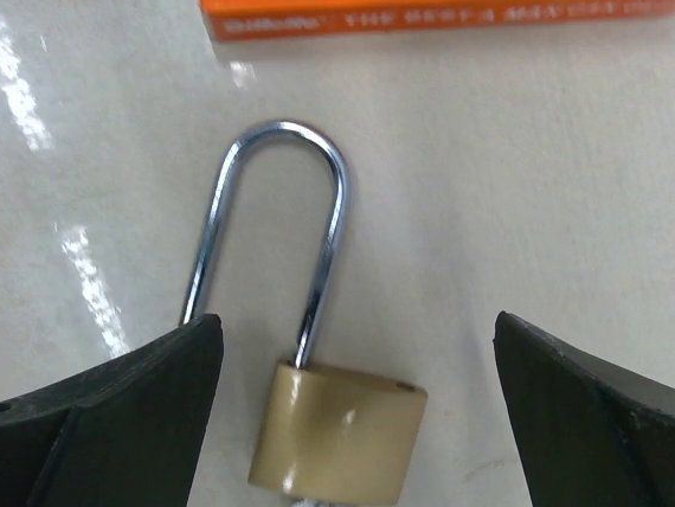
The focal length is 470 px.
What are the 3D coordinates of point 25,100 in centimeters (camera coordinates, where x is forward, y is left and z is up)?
(15.1, 9.8, 4.8)

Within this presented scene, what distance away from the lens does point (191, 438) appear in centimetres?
12.3

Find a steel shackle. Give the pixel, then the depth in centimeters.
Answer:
(270,213), 16.5 centimeters

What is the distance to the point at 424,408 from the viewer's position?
168mm

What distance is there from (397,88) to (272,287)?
83 millimetres

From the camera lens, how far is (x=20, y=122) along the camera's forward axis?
0.152m

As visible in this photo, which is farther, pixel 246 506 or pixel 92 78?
pixel 246 506

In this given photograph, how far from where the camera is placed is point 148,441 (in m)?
0.100

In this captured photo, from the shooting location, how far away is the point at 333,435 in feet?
0.525

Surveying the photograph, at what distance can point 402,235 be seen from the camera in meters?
0.172

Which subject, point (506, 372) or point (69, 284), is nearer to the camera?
point (506, 372)

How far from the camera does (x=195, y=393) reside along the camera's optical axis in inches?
4.95

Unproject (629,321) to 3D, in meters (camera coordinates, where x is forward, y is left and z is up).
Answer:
(0.189, -0.124, -0.029)

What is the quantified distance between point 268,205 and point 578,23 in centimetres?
13.4

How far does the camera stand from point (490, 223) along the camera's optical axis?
176 millimetres

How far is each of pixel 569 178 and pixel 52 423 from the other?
0.590 feet

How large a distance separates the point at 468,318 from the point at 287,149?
9.3 centimetres

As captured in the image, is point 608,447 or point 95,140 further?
point 95,140
